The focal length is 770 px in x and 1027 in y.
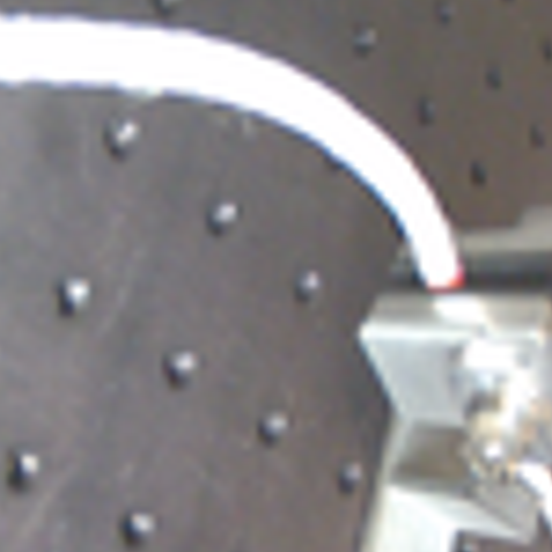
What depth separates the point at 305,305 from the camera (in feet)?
0.551

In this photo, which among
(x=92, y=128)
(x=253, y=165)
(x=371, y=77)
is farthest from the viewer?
(x=371, y=77)

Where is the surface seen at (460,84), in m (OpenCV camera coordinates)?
(0.051, -0.040, 0.207)

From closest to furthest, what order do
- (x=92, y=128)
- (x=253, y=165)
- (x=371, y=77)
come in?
(x=92, y=128) < (x=253, y=165) < (x=371, y=77)

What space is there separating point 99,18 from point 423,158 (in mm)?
91

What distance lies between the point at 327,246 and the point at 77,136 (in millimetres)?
62

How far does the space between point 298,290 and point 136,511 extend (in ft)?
0.175

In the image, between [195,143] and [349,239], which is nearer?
[195,143]

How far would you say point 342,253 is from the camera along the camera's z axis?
0.575 feet

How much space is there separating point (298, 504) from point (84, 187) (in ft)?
0.226

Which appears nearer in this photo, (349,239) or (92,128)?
(92,128)

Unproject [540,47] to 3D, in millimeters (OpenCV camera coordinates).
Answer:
(85, -55, 236)

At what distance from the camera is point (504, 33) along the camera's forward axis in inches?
8.76

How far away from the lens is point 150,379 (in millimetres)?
143

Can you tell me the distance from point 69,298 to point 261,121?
0.169 feet

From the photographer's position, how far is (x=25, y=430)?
127 mm

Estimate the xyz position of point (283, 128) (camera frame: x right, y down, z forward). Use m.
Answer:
(0.002, -0.024, 0.166)

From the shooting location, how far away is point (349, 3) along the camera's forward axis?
0.594ft

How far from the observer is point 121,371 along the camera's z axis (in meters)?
0.139

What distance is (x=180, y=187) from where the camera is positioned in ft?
0.488

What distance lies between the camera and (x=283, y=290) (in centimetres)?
16.4

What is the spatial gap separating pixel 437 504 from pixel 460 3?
0.104 meters

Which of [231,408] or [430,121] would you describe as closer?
[231,408]
